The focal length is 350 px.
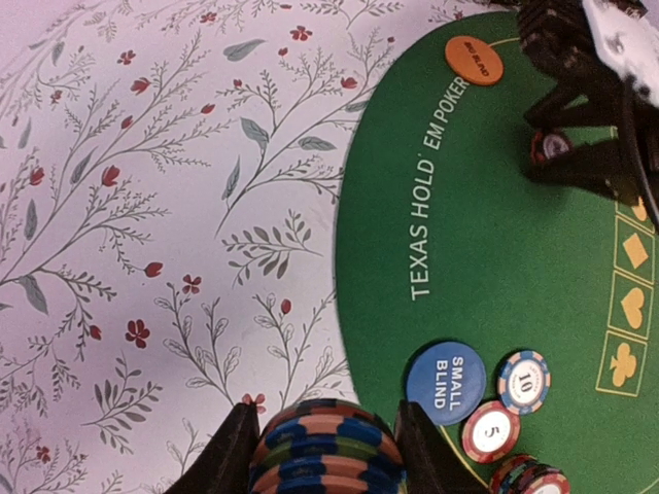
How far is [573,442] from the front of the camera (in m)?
0.171

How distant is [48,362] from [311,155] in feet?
0.723

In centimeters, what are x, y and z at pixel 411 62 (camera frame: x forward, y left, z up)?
(22.8, -6.2, 13.1)

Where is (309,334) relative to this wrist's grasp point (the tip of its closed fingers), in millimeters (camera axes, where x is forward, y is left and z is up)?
(92, 10, 2)

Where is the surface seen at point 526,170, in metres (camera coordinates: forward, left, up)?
(0.212, -0.138, 0.050)

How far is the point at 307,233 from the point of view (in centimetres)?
19.8

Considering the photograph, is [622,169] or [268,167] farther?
[268,167]

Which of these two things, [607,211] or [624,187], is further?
[607,211]

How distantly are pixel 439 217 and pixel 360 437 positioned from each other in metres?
0.154

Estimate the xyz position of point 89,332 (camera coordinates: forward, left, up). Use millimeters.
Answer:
(178, 146, -56)

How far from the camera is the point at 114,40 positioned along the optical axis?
0.749 feet

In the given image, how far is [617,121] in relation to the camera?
132 mm

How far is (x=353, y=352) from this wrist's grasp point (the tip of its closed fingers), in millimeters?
90

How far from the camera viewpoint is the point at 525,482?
0.459 feet

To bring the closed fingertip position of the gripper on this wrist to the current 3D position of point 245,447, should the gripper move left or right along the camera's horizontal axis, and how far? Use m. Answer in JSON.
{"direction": "left", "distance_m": 0.020}

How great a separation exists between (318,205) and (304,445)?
0.148 metres

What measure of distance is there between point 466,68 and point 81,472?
0.391 m

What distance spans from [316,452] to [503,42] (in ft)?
1.036

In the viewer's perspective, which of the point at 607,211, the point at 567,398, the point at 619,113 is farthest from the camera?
the point at 607,211

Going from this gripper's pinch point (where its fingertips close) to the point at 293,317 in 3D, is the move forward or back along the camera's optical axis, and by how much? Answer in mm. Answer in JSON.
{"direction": "forward", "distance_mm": 93}

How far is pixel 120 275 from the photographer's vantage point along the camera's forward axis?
0.614 feet

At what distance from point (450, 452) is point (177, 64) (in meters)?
0.275

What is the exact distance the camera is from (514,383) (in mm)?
175

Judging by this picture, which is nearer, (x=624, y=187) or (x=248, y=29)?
(x=624, y=187)

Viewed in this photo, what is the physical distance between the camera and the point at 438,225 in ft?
0.656

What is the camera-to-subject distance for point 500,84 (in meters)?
0.228

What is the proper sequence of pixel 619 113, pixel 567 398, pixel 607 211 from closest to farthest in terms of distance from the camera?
pixel 619 113 → pixel 567 398 → pixel 607 211
